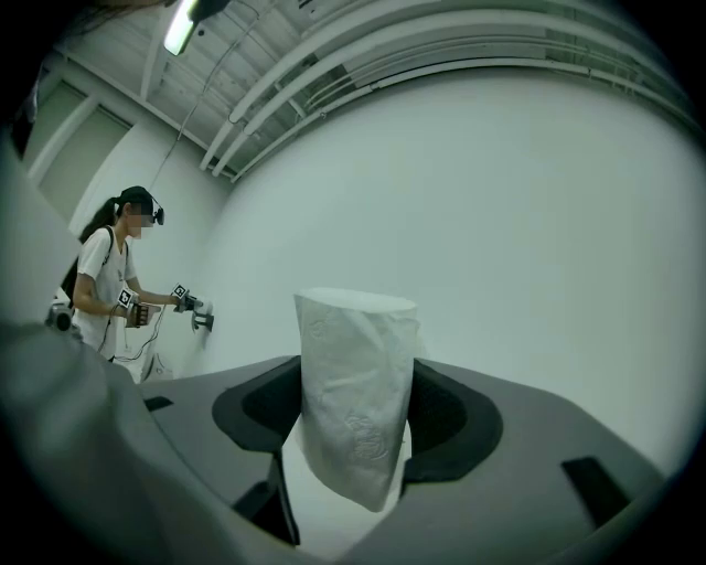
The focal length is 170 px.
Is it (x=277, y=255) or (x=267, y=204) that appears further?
(x=267, y=204)

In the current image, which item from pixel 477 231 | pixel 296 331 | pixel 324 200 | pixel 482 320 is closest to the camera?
pixel 482 320

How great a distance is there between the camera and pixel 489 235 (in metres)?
0.262

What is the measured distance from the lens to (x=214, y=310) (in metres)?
0.786

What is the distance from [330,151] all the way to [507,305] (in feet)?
2.809

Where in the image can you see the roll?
[355, 386]

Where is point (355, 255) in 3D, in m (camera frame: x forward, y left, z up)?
(0.398, -0.003, 0.061)

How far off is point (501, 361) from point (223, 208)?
2399 millimetres

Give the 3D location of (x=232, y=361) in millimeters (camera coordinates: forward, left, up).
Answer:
(551, 499, -330)

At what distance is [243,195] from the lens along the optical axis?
1187mm

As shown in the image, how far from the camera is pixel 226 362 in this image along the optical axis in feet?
1.885

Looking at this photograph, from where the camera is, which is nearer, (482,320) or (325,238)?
(482,320)

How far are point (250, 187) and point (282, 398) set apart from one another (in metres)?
1.605

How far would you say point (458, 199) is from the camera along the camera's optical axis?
0.312 metres

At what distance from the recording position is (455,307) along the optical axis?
26.2 cm

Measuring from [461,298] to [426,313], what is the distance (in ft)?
0.223

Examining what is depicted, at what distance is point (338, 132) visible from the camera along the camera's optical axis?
0.703 metres

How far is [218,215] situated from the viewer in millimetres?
1544
